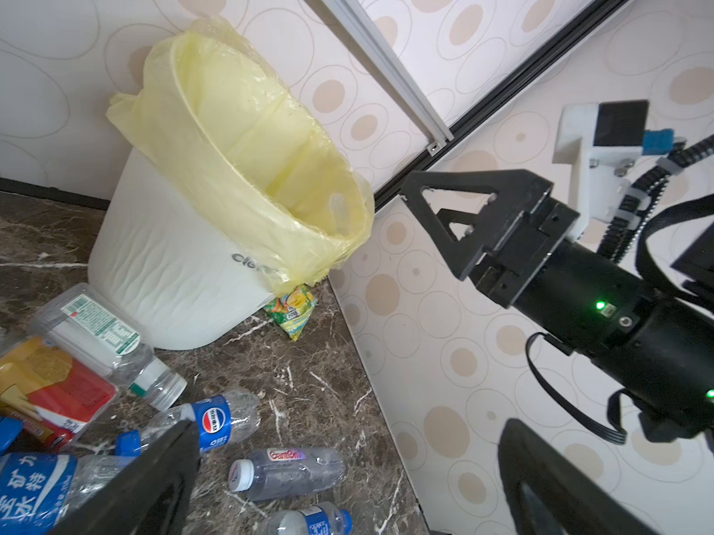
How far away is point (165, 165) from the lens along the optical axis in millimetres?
250

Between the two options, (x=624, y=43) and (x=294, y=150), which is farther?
(x=624, y=43)

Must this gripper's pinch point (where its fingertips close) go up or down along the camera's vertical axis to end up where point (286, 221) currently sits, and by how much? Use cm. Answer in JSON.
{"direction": "up", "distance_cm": 8.8}

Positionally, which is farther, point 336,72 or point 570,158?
point 336,72

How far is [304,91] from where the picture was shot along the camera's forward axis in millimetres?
480

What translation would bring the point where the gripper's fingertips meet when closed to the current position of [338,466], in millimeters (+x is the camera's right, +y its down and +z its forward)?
(-27, 242, 376)

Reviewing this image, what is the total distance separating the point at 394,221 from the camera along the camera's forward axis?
0.806 m

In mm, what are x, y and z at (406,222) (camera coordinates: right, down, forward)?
(127, -109, 787)

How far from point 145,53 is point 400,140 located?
48.1cm

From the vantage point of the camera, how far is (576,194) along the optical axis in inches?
7.31

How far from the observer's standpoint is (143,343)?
0.342m

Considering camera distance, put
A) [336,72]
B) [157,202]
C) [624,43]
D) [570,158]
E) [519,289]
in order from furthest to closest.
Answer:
[624,43]
[336,72]
[157,202]
[570,158]
[519,289]

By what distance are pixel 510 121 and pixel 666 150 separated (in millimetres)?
556

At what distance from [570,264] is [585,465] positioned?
1.900ft

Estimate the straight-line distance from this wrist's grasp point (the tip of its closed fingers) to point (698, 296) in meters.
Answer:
0.209

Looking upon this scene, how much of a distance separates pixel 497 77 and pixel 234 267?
0.659 metres

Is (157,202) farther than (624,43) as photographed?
No

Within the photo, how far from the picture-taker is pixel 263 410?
0.477m

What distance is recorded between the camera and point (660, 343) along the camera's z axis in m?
0.163

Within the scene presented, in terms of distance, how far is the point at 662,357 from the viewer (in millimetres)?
163

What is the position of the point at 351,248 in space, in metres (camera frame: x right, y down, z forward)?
(-0.007, -0.020, 0.340)

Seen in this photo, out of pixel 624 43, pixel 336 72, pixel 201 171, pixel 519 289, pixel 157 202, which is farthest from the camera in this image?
pixel 624 43

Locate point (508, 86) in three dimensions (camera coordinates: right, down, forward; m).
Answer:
(0.324, -0.363, 0.653)

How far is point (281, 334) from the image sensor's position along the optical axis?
0.590m

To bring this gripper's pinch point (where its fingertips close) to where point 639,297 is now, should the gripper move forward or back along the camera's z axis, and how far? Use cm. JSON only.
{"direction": "forward", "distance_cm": 7.8}

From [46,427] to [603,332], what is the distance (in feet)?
1.444

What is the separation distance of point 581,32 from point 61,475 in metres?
0.963
